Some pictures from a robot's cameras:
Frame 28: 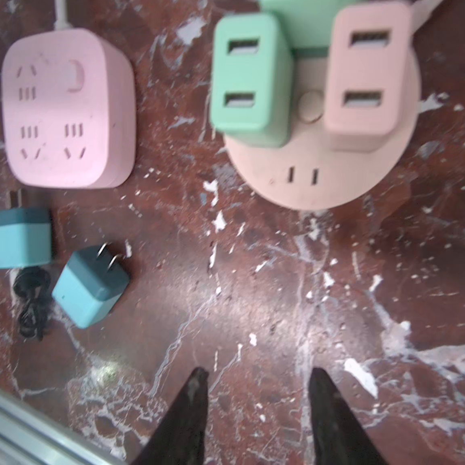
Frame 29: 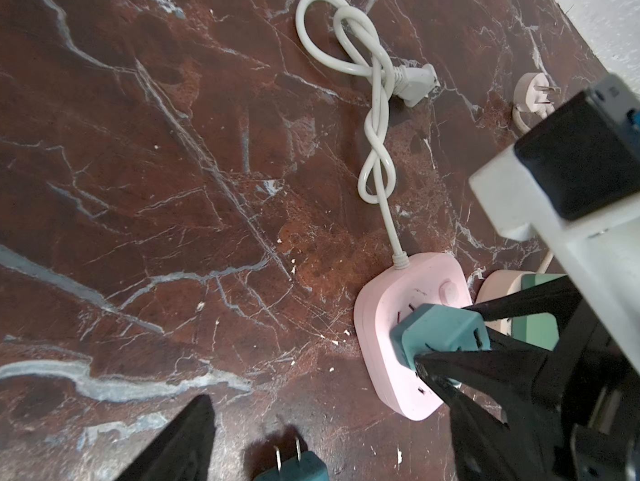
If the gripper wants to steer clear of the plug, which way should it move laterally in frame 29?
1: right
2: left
2
